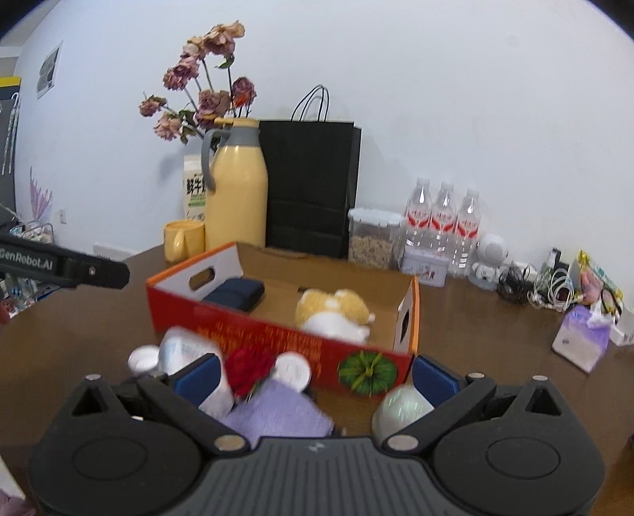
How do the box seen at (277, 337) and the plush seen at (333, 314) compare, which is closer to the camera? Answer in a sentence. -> In the depth comparison of the box seen at (277, 337) and the plush seen at (333, 314), the closer one is the box.
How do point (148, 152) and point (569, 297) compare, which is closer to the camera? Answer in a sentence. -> In the depth comparison of point (148, 152) and point (569, 297), the closer one is point (569, 297).
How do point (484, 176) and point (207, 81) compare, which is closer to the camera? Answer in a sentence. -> In the depth comparison of point (484, 176) and point (207, 81), the closer one is point (484, 176).
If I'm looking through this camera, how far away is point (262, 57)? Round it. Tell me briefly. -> Along the camera's viewing axis, point (262, 57) is 0.65 meters out.
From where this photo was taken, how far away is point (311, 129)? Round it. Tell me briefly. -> Looking through the camera, point (311, 129) is about 0.60 meters away.
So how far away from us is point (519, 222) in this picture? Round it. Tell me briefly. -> Point (519, 222) sits 0.62 meters from the camera.
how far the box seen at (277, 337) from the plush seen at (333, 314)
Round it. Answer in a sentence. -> distance from the box seen at (277, 337) to the plush seen at (333, 314) is roughly 0.09 meters
